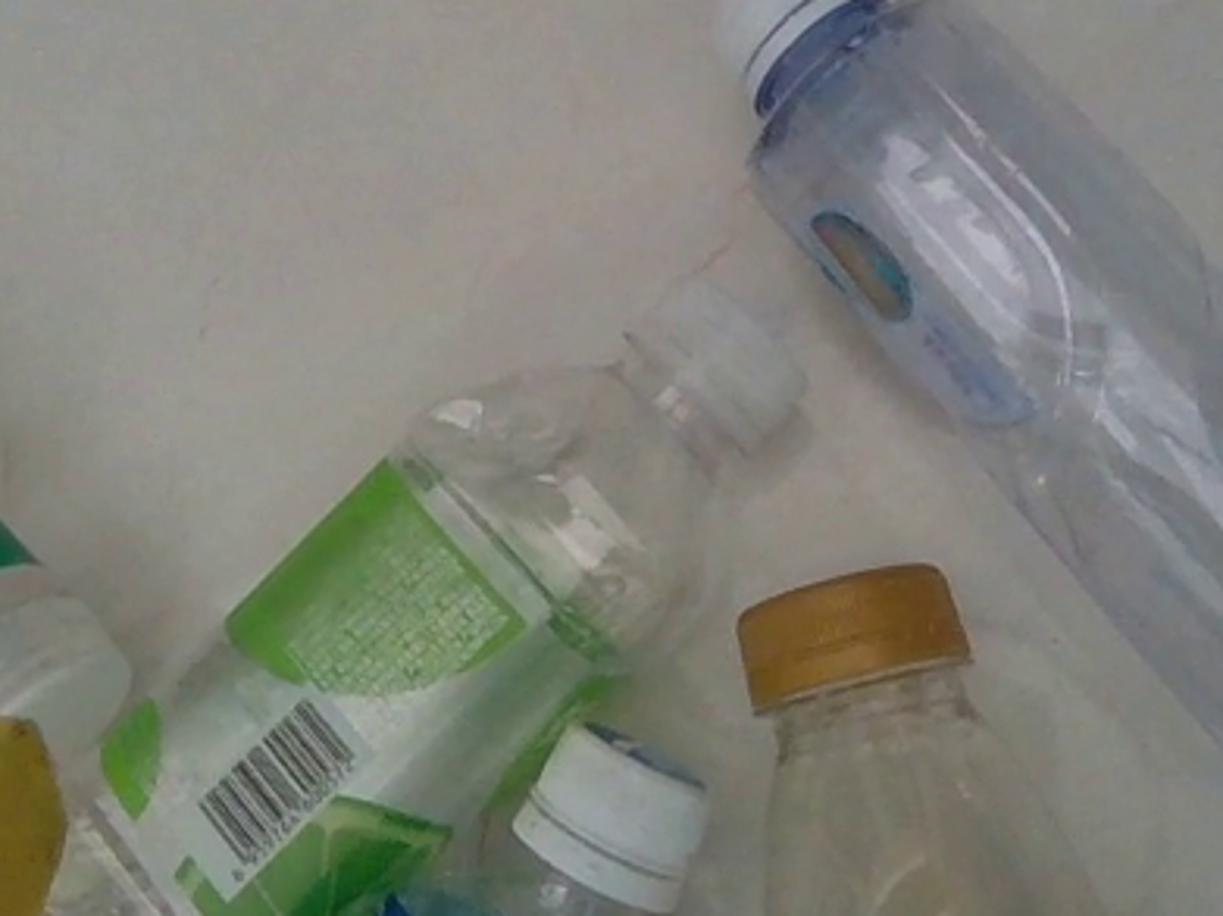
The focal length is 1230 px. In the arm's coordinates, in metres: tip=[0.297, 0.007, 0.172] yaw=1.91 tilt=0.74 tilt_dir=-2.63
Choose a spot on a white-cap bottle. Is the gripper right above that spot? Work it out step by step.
White-cap bottle: pixel (1121, 445)
Spot straight below the gripper: (770, 725)
Offset right in the picture ≈ 0.060 m
Offset up in the picture ≈ 0.046 m
Picture right, in the arm's axes = (cos(yaw), sin(yaw)) = (cos(1.91), sin(1.91)) = (-0.333, 0.943)
Picture up, in the arm's axes = (-sin(yaw), cos(yaw)) = (-0.943, -0.333)
Move = offset right × picture right + offset up × picture up = 0.060 × (-0.333, 0.943) + 0.046 × (-0.943, -0.333) = (-0.063, 0.041) m
Goal = tip + move = (0.297, 0.007) + (-0.063, 0.041) = (0.234, 0.048) m
Length of the move = √((-0.063)² + 0.041²) = 0.075 m
Lined up (within 0.02 m)? 0.075 ≥ 0.02, so no
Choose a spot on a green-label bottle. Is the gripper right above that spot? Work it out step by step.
Green-label bottle: pixel (401, 726)
Spot straight below the gripper: (770, 725)
Offset right in the picture ≈ -0.058 m
Offset up in the picture ≈ 0.000 m
Picture right, in the arm's axes = (cos(yaw), sin(yaw)) = (cos(1.91), sin(1.91)) = (-0.333, 0.943)
Picture up, in the arm's axes = (-sin(yaw), cos(yaw)) = (-0.943, -0.333)
Move = offset right × picture right + offset up × picture up = -0.058 × (-0.333, 0.943) + 0.000 × (-0.943, -0.333) = (0.019, -0.055) m
Goal = tip + move = (0.297, 0.007) + (0.019, -0.055) = (0.316, -0.048) m
Length of the move = √(0.019² + (-0.055)²) = 0.058 m
Lined up (within 0.02 m)? 0.058 ≥ 0.02, so no
